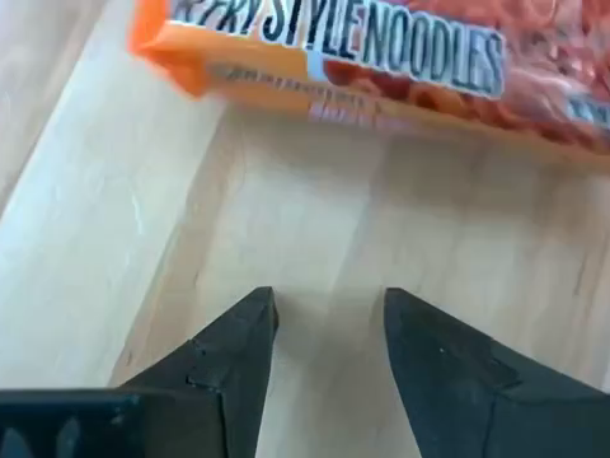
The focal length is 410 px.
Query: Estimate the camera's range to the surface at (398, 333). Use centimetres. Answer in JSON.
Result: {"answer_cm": 9.3}
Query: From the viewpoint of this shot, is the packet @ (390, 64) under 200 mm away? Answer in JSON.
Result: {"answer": true}
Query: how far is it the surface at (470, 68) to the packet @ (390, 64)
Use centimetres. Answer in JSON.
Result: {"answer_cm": 1.8}
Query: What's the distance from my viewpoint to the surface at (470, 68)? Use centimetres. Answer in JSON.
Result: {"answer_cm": 8.9}
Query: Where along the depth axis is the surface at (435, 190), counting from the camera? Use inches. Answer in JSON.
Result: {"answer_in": 4.5}
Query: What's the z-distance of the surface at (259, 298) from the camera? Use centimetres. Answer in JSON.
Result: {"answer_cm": 9.6}
